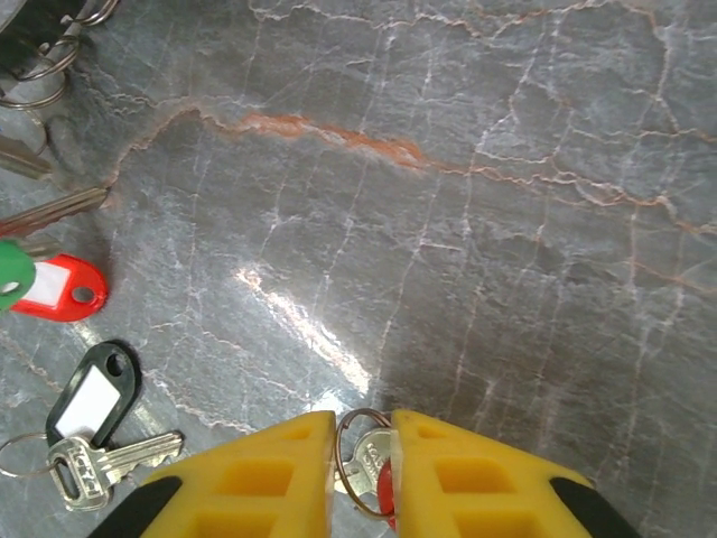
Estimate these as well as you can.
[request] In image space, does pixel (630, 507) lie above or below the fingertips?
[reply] Pixel (630, 507) appears below the fingertips in the image.
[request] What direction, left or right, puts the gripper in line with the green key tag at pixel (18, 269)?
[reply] From what I can see, left.
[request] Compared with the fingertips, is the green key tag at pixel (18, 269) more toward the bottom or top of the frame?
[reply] The green key tag at pixel (18, 269) is nearer the top of the frame than the fingertips.
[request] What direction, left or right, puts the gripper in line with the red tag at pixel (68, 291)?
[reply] From what I can see, left.
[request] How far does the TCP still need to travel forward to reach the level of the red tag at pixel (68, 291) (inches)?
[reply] Still 1.8 in.
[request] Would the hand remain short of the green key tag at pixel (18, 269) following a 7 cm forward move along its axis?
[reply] No
